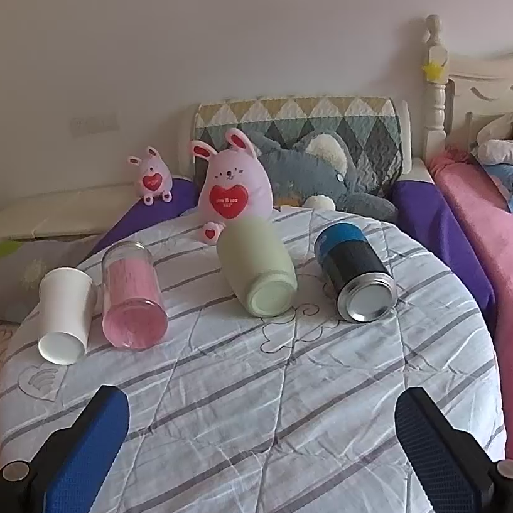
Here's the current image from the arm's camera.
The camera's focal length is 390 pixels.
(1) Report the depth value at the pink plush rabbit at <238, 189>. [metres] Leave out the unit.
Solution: 0.550
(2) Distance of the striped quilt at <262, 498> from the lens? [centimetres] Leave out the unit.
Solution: 25.1
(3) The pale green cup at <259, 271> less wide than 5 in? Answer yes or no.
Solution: yes
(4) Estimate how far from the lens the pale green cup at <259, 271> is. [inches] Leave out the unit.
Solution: 15.5
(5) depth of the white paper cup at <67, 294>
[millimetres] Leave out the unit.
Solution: 390
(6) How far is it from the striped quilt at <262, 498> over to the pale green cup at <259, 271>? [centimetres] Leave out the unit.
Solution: 22.1
